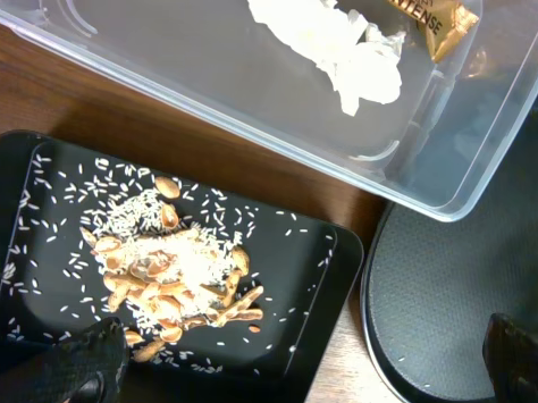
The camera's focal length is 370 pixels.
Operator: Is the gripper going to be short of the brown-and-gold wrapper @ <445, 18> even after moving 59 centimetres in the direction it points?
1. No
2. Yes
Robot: 1
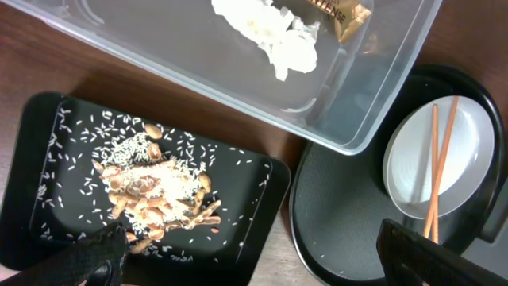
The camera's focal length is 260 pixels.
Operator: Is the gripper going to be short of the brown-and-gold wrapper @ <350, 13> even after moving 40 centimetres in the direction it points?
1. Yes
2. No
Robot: 2
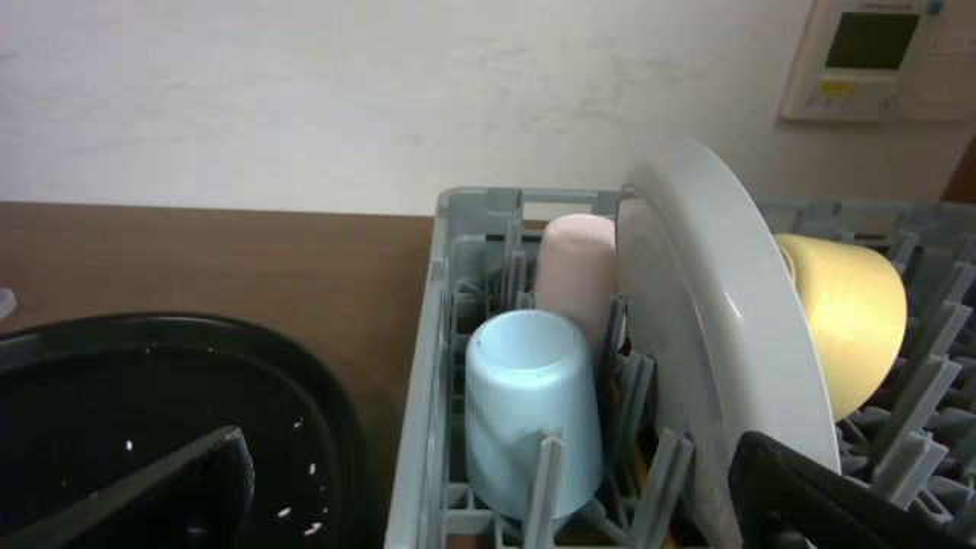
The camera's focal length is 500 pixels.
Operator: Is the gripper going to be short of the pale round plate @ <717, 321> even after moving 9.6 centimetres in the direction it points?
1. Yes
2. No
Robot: 2
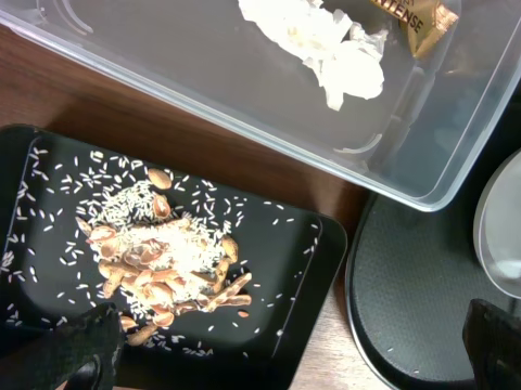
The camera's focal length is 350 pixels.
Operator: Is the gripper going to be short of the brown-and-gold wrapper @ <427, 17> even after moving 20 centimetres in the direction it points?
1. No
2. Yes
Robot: 2
